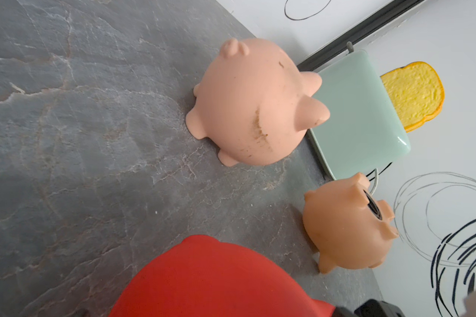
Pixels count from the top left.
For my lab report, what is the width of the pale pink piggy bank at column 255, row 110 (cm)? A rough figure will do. ~11cm
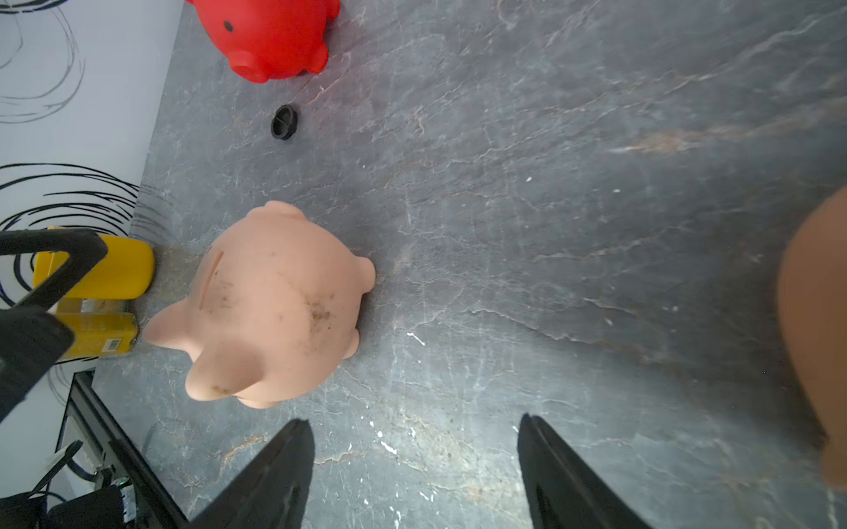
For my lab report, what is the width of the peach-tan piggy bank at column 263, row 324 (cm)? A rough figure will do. ~10cm
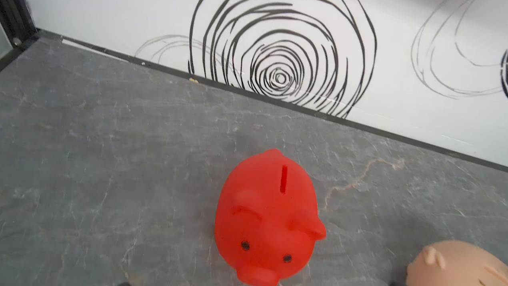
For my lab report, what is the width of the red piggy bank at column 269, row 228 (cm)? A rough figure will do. ~10cm
